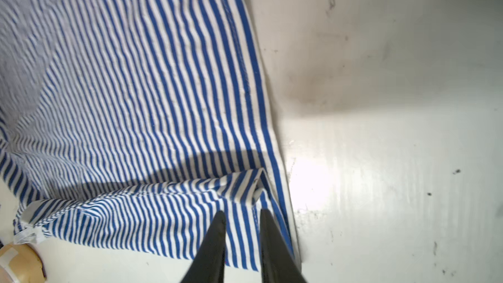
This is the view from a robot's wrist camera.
Is the cloth seen at <119, 105> left or right of the robot hand?

left

Would the hand remain short of the cloth seen at <119, 105> following a 0.2 m forward move along its axis? Yes or no?

no

Please report the up or down distance, in the wrist camera image, between the gripper's pointing line and the cloth seen at <119, 105>.

up by 0.011 m

